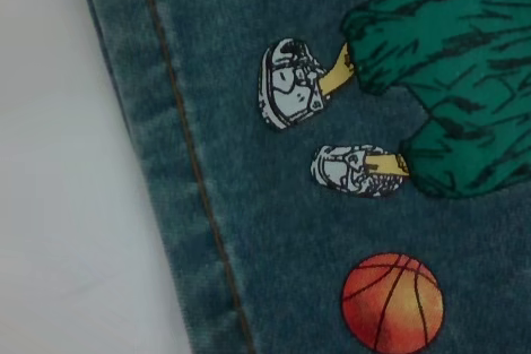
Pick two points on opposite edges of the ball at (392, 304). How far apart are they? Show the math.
True size ≈ 2.7 cm
Edge pixels: (341, 304), (442, 304)
Apparent size = 442 - 341 = 101 px
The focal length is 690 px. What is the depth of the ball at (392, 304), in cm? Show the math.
Depth = focal length * true size / apparent size = 690 * 2.7 / 101 = 18.4 cm
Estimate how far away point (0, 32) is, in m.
0.203
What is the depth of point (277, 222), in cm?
19.3
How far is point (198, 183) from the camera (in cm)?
19.4
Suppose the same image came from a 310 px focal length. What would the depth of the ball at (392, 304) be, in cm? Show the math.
Depth = focal length * true size / apparent size = 310 * 2.7 / 101 = 8.3 cm
